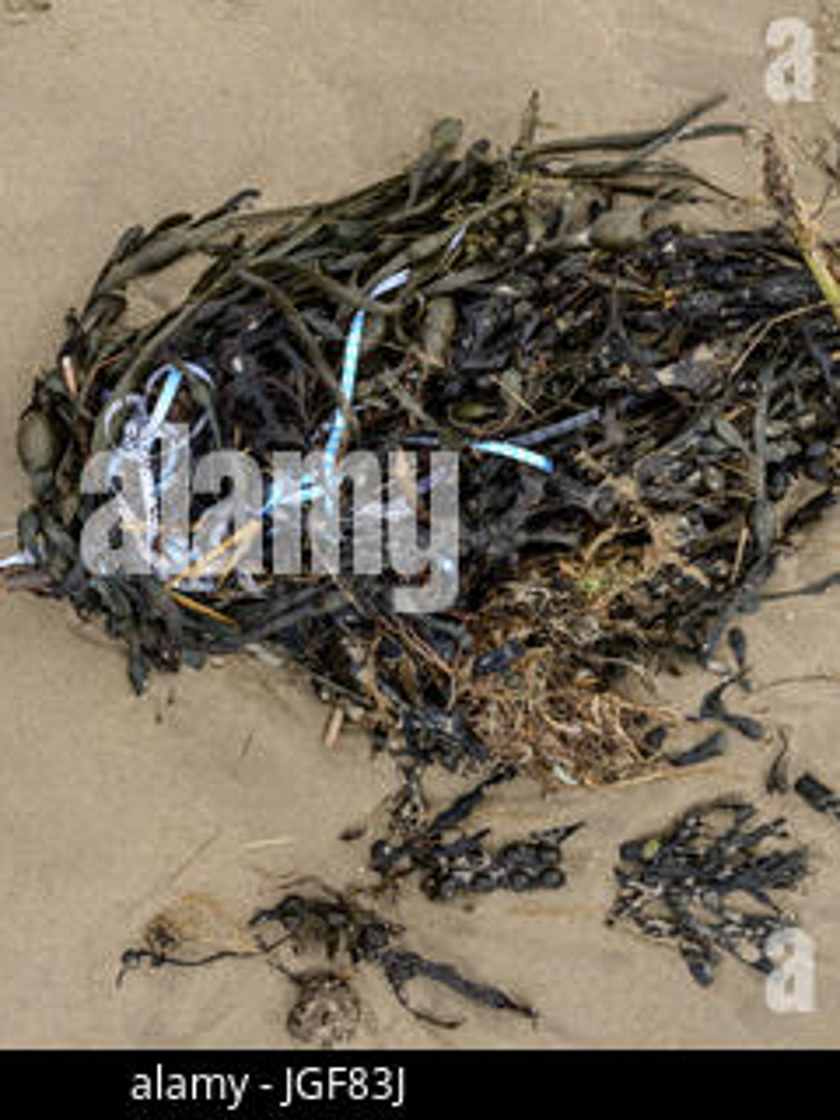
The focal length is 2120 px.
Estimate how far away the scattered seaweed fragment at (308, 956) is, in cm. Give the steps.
Endpoints: (120, 958), (537, 1019)
Physical size ≈ 24.0 cm
Apparent size = √((537 − 120)² + (1019 − 958)²) = 421 px
Distance from the camera = focal length × physical size ÷ apparent size = 2120 × 24.0 ÷ 421 = 120.9 cm
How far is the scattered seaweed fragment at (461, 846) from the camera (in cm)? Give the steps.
Endpoints: (369, 846), (583, 824)
Physical size ≈ 12.0 cm
Apparent size = √((583 − 369)² + (846 − 824)²) = 215 px
Distance from the camera = focal length × physical size ÷ apparent size = 2120 × 12.0 ÷ 215 = 118.3 cm
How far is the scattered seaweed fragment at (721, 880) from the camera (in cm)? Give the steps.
Endpoints: (612, 872), (810, 872)
Physical size ≈ 11.0 cm
Apparent size = 810 − 612 = 198 px
Distance from the camera = focal length × physical size ÷ apparent size = 2120 × 11.0 ÷ 198 = 117.8 cm
